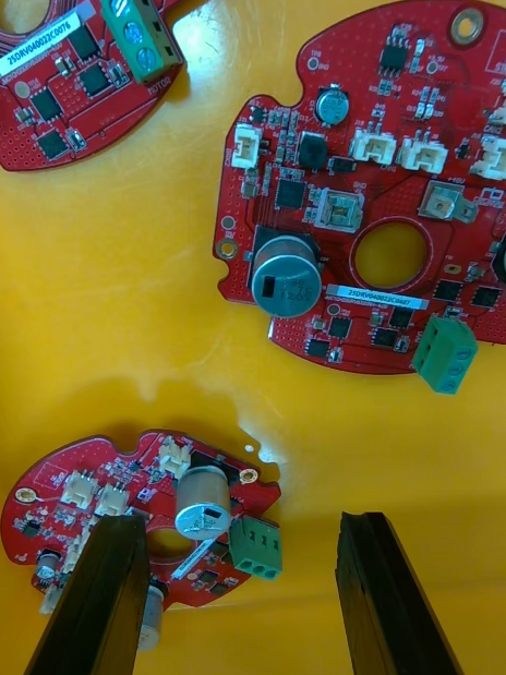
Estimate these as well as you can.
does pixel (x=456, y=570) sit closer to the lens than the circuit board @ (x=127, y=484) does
no
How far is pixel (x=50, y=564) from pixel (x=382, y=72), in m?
0.17 m
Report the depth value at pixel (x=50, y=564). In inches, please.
6 in
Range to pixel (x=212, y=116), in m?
0.11 m
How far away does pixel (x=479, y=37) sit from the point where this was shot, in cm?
9 cm
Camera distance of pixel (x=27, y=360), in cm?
13 cm
